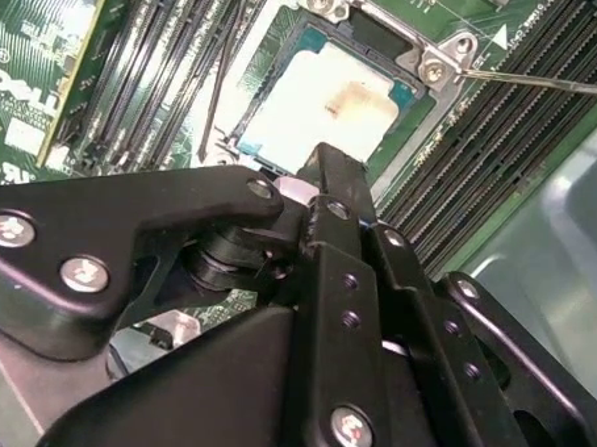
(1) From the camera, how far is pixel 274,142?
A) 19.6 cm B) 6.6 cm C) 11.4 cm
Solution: A
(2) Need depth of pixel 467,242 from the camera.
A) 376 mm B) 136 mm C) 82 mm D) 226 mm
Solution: D
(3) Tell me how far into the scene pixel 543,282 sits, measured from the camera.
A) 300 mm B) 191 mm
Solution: B
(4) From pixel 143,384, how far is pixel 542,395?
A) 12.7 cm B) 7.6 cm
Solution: B
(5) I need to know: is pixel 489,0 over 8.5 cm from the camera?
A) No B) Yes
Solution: B
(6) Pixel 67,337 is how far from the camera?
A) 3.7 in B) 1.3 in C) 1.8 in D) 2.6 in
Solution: D
